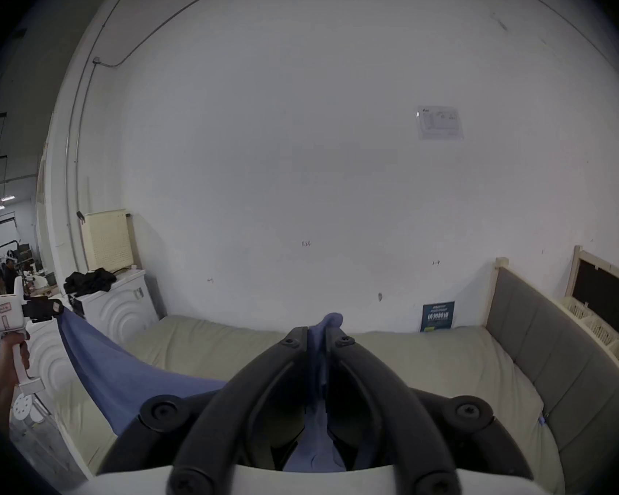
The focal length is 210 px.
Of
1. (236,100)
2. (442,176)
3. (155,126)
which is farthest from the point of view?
(155,126)

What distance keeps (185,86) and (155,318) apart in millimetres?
1681

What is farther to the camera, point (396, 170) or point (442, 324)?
point (442, 324)

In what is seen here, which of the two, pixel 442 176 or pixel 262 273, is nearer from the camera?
pixel 442 176

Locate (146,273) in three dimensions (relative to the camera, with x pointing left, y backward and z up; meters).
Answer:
(1.381, -1.394, -0.228)

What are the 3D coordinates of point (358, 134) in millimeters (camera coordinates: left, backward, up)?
(-212, -799, 494)

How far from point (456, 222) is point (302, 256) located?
2.477 ft

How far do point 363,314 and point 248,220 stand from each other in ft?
2.483

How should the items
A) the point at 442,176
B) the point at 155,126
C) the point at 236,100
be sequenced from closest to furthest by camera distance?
the point at 442,176, the point at 236,100, the point at 155,126

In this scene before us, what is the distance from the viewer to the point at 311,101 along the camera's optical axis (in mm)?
805

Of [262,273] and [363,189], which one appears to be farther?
[262,273]

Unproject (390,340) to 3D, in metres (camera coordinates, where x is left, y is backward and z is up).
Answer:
(-0.386, -0.887, -0.450)

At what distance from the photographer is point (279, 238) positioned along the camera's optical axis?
1010 millimetres

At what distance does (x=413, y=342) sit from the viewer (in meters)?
0.827

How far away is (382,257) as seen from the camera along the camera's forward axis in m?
0.907

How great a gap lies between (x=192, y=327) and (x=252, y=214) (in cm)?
82.0

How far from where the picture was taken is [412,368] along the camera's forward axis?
0.669 m

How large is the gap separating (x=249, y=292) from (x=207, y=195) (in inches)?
23.50

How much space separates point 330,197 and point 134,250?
1.628 meters

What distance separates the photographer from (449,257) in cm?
82.4

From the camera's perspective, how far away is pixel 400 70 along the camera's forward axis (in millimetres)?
659

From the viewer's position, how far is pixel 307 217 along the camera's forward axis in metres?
0.950

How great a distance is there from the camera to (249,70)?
0.821 m
